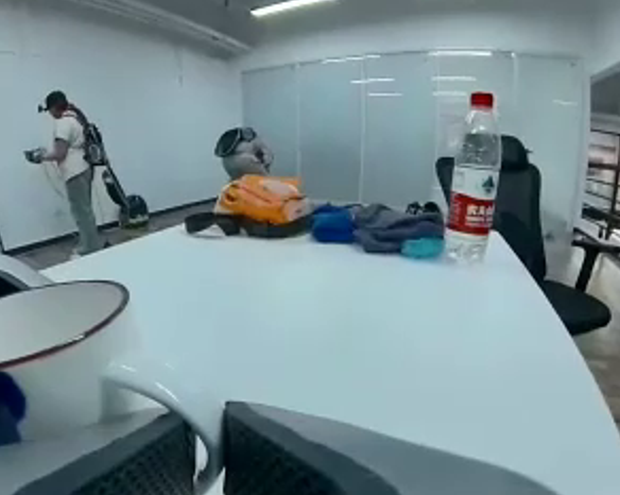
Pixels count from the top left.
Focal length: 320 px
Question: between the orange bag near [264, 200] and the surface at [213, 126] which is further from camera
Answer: The surface at [213, 126]

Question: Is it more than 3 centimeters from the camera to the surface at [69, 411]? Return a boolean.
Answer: True

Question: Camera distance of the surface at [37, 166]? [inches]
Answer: 106.7 inches

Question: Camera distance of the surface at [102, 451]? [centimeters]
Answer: 6.3 centimeters

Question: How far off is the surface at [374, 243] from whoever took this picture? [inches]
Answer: 18.8 inches

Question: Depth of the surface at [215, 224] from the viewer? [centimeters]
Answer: 56.5 centimeters

